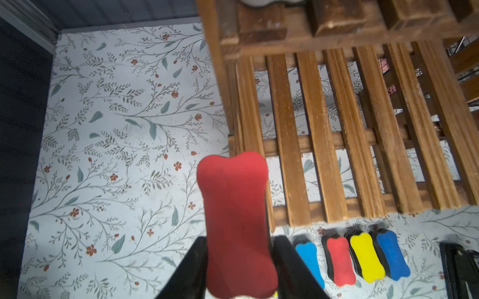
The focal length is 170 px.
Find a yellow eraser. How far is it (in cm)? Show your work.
Location: (373, 271)
Edges: (357, 260), (376, 254)
Span in pixels = √((376 − 357)² + (260 − 254)²) = 20 px
Real span ≈ 3.5 cm
Distance from the camera = focal length × real span / span in pixels = 170 × 3.5 / 20 = 29.8 cm
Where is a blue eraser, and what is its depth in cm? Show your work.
Location: (398, 270)
Edges: (379, 259), (400, 250)
Span in pixels = √((400 − 379)² + (259 − 250)²) = 23 px
Real span ≈ 3.7 cm
Distance from the camera = focal length × real span / span in pixels = 170 × 3.7 / 23 = 27.3 cm
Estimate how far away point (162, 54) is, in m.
0.39
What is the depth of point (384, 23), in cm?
9.0
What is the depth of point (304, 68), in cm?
20.9
